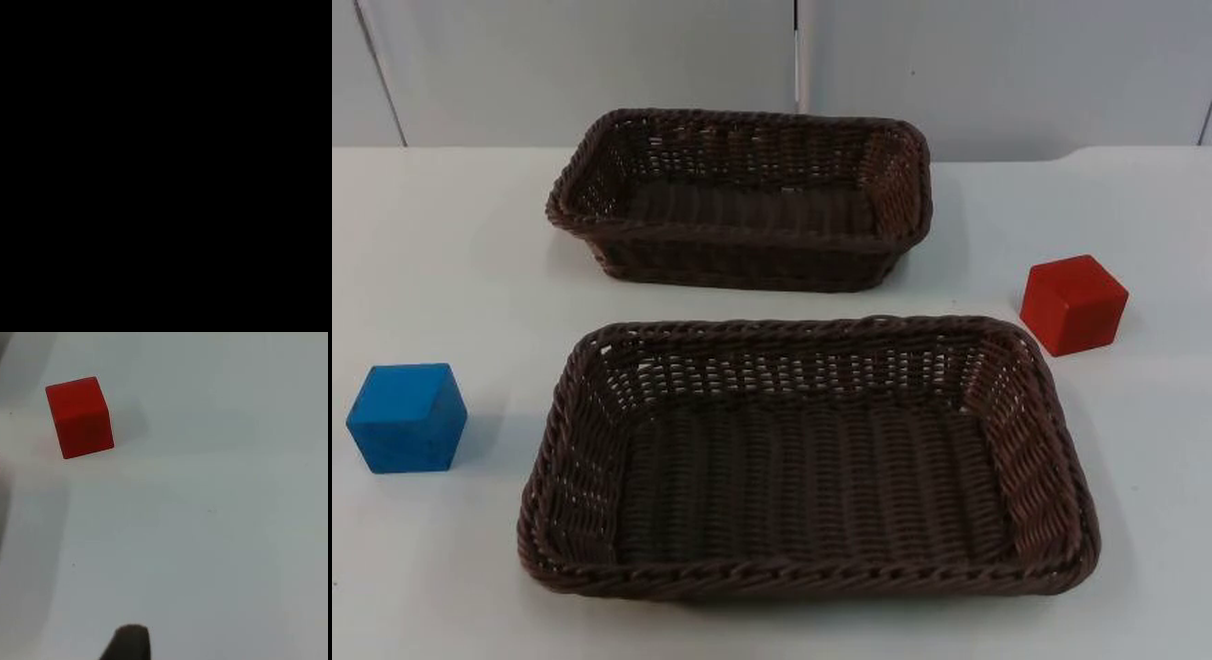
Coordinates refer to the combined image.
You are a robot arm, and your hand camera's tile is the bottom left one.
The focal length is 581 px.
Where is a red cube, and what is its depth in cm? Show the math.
Pixel: (79, 417)
Opposite edges: (71, 380), (90, 453)
Span in the image = √((90 - 71)² + (453 - 380)²) = 75 px
Actual span ≈ 6.8 cm
Distance = focal length · actual span / span in the image = 581 · 6.8 / 75 = 52.7 cm
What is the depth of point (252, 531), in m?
0.48
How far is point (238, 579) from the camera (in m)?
0.45
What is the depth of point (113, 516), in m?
0.50
